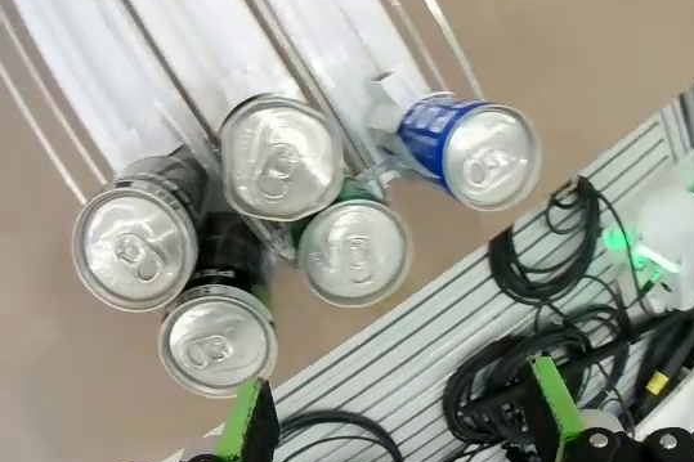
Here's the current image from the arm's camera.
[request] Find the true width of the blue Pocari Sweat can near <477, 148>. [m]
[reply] 0.047 m
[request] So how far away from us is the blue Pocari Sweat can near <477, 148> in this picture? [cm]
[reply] 21.1 cm
